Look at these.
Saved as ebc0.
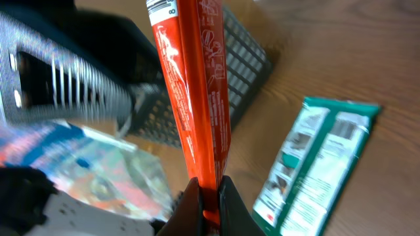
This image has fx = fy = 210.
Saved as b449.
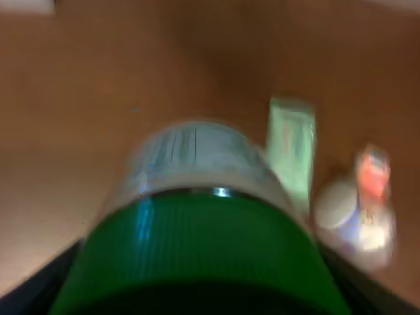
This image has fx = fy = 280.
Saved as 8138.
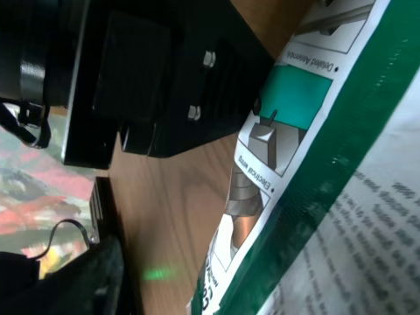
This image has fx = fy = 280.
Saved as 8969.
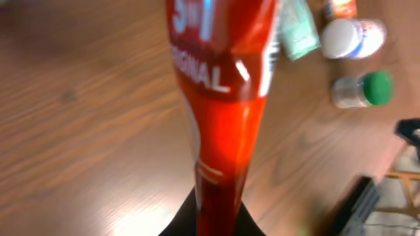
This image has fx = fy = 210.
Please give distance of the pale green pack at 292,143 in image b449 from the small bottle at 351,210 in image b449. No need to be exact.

Approximately 15cm.

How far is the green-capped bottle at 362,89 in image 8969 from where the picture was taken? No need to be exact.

Approximately 41cm.

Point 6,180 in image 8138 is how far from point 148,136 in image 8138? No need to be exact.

Approximately 92cm.

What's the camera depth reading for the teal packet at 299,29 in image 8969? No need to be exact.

Approximately 39cm.

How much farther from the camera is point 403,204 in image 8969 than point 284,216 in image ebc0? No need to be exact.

137cm.

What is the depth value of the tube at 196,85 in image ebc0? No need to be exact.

Approximately 8cm.

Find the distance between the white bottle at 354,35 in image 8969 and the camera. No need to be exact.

Approximately 40cm.

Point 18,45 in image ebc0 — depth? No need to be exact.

Approximately 10cm.

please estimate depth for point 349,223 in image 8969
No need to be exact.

Approximately 44cm.

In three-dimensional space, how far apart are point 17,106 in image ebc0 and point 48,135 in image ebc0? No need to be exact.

Approximately 88cm.

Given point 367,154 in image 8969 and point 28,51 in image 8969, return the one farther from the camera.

Point 367,154 in image 8969.

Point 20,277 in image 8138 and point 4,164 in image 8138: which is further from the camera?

Point 4,164 in image 8138.

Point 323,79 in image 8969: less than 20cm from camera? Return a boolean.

False

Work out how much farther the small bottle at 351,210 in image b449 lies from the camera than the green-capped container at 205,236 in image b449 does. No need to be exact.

Approximately 42cm.

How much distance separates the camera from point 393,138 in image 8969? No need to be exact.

Approximately 57cm.

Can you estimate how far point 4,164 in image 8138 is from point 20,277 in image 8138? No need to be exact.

Approximately 62cm.

